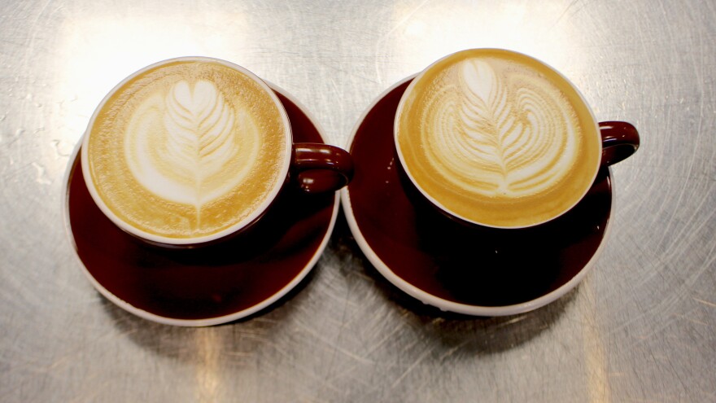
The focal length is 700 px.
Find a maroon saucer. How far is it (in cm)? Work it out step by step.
Position in the image: (211, 265)
Edge pixels: (87, 275), (331, 229)
Span in the image = √((331 − 87)² + (275 − 229)²) = 248 px
Real span ≈ 12.4 cm
Depth = focal length × real span / span in the image = 700 × 12.4 / 248 = 35.0 cm
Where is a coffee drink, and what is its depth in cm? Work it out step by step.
Position in the image: (497, 139)
Edge pixels: (399, 105), (596, 172)
Span in the image = √((596 − 399)² + (172 − 105)²) = 208 px
Real span ≈ 9.9 cm
Depth = focal length × real span / span in the image = 700 × 9.9 / 208 = 33.3 cm
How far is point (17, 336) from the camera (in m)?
0.381
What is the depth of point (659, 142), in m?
0.443
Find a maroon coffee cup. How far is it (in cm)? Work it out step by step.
Position in the image: (281, 167)
Edge pixels: (84, 140), (350, 159)
Span in the image = √((350 − 84)² + (159 − 140)²) = 267 px
Real span ≈ 12.5 cm
Depth = focal length × real span / span in the image = 700 × 12.5 / 267 = 32.8 cm
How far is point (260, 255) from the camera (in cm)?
35.2
